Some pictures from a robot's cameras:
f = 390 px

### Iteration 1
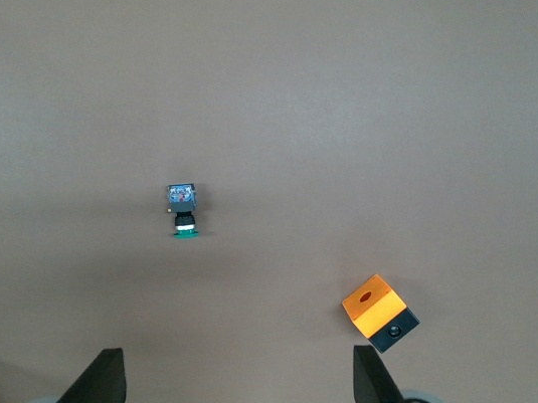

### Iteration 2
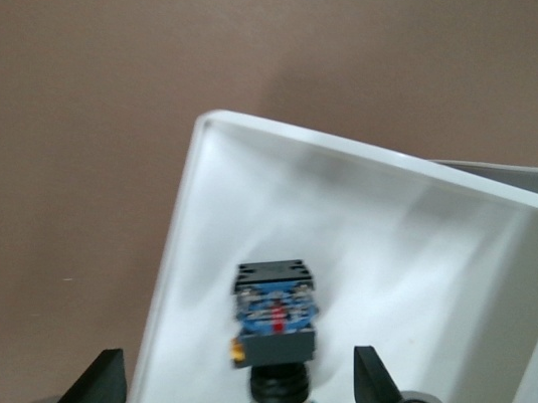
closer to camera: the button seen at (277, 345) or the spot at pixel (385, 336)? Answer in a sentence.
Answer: Of the two, the button seen at (277, 345) and the spot at pixel (385, 336), the one nearest the camera is the button seen at (277, 345).
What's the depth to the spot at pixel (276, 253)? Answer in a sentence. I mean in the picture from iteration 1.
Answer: In camera coordinates, the spot at pixel (276, 253) has a depth of 0.592 meters.
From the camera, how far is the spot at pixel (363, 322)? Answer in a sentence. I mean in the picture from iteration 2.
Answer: The estimated depth of the spot at pixel (363, 322) from the camera is 0.205 meters.
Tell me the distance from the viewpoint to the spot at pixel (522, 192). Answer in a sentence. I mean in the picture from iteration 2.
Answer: In camera coordinates, the spot at pixel (522, 192) has a depth of 0.135 meters.
